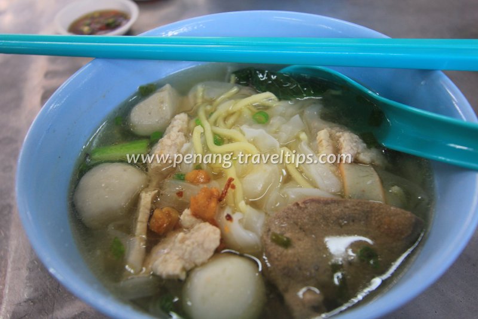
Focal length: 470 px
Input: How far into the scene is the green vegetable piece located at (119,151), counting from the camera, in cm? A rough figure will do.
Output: 20 centimeters
